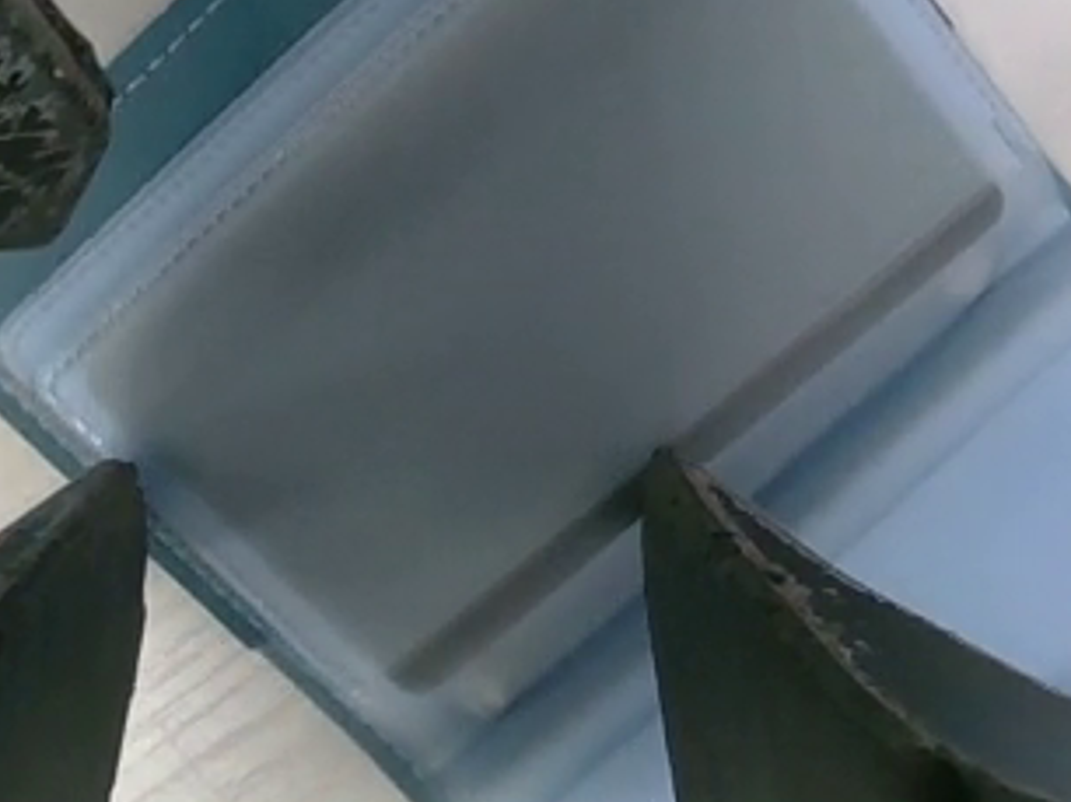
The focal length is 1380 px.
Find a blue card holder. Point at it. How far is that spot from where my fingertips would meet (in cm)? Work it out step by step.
Where the fingertips would meet: pixel (395, 492), depth: about 14.9 cm
Blue card holder: pixel (565, 152), depth: about 14.5 cm
Ahead = object depth - fingertip depth = 14.5 - 14.9 = -0.4 cm
Right of the fingertips: about 1.8 cm
Down from the fingertips: about -3.6 cm
Total distance = sqrt(ahead^2 + right^2 + down^2) = sqrt((-0.4)^2 + 1.8^2 + (-3.6)^2) = 4.0 cm
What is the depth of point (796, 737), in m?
0.091
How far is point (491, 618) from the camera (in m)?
0.156
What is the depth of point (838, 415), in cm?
15.5
